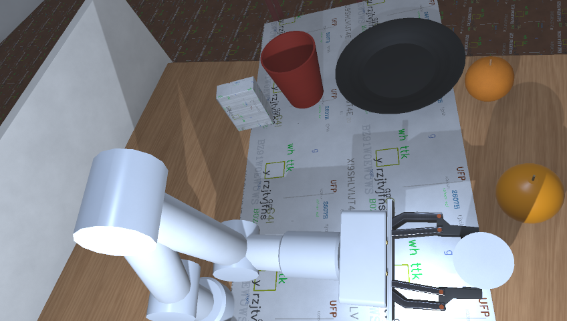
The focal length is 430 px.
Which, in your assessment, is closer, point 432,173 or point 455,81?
point 432,173

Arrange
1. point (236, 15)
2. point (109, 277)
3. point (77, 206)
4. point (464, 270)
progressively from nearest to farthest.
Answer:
1. point (464, 270)
2. point (109, 277)
3. point (77, 206)
4. point (236, 15)

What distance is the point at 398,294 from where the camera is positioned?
18.63 inches

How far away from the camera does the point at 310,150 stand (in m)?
0.706

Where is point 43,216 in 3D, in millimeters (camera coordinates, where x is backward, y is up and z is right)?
(-706, -91, -391)

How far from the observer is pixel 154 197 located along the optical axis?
32.6cm

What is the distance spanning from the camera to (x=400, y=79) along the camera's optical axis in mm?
716

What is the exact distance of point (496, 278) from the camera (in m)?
0.390

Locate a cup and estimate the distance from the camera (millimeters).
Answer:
(289, 57), 745 millimeters

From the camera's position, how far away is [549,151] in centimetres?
58.1

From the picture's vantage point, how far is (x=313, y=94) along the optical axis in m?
0.729

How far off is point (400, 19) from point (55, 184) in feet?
2.150

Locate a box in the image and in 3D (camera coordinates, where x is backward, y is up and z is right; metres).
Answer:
(245, 103), at (-0.715, 0.093, -0.064)

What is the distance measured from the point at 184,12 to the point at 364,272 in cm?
259.0

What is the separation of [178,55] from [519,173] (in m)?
2.287

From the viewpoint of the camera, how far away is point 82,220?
30.2cm

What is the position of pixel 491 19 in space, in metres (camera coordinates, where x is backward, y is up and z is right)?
(-1.919, 0.625, 0.925)

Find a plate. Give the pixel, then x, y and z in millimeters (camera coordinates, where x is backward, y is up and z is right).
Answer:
[400, 65], at (-732, 160, 197)

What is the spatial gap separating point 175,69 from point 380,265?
648mm

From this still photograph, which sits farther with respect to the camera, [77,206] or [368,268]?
[77,206]

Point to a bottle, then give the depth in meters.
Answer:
(483,260), 0.397 meters
